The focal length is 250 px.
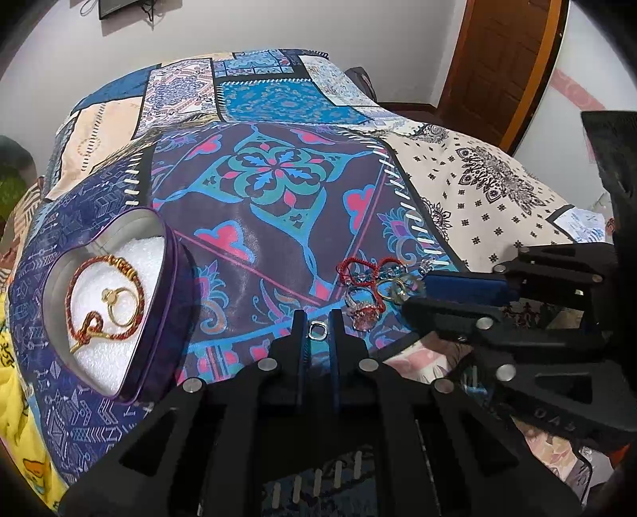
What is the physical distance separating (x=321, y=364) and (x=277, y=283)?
0.05m

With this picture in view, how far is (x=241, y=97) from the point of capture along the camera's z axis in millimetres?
404

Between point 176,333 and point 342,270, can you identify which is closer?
point 176,333

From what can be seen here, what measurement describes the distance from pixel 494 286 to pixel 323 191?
4.73 inches

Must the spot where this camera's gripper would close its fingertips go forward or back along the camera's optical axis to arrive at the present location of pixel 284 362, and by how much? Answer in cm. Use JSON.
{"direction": "back", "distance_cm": 4.9}

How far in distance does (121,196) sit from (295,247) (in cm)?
14.4

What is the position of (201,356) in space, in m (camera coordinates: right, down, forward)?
(-0.058, 0.050, 0.104)

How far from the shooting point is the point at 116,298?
9.0cm

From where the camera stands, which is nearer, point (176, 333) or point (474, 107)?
point (176, 333)

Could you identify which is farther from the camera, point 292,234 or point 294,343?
point 292,234

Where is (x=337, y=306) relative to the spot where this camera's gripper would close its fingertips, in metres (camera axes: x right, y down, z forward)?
(0.010, -0.006, 0.006)

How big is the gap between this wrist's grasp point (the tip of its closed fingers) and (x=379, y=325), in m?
0.03

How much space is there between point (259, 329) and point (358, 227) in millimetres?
89

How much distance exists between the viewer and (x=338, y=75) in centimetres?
51.2

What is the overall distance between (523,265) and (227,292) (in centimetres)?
16.5

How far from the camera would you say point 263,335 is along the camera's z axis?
0.390 feet

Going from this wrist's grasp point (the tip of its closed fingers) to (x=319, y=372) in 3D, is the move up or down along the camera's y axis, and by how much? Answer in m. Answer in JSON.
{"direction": "down", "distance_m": 0.022}

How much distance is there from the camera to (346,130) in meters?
0.23

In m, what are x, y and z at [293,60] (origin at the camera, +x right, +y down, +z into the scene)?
(-0.067, -0.510, 0.482)

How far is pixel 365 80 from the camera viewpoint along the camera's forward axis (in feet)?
3.83

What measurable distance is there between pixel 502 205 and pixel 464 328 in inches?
5.04

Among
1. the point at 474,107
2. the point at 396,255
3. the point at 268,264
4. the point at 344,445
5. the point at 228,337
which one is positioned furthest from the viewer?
the point at 474,107

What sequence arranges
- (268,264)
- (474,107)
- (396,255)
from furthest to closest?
(474,107), (396,255), (268,264)

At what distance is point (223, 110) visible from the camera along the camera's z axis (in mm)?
368

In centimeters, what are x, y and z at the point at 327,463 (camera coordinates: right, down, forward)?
(0.3, 9.4, 8.1)

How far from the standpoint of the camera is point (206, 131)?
7.22 inches

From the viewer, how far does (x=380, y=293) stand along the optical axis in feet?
0.47
